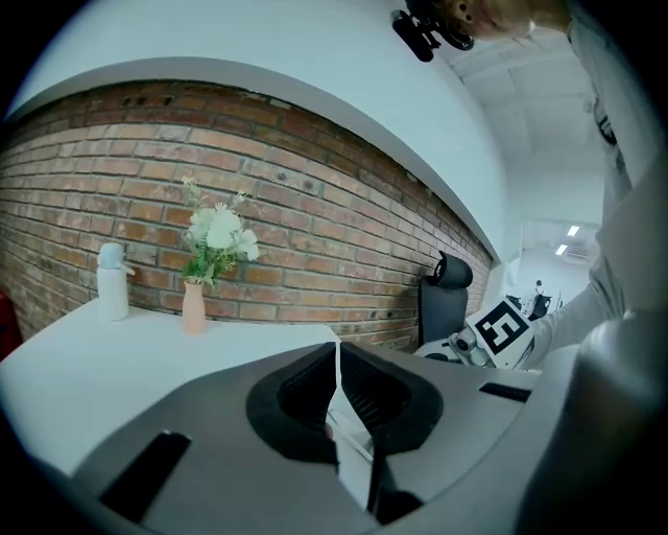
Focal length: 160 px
The point at <368, 237> has a depth from the camera of fifty-eight centimetres.
The camera is separated from the point at <209, 217> by twenty-six centimetres.
The point at <459, 150> has a depth from the camera of sixty centimetres.
Measured in 3D, the distance from the point at <331, 219> to the point at <265, 342> is forty-one centimetres.
From the lens, the point at <211, 347> is about twenty-eight centimetres away.
The point at <414, 162> has a depth from the camera of fifty centimetres.
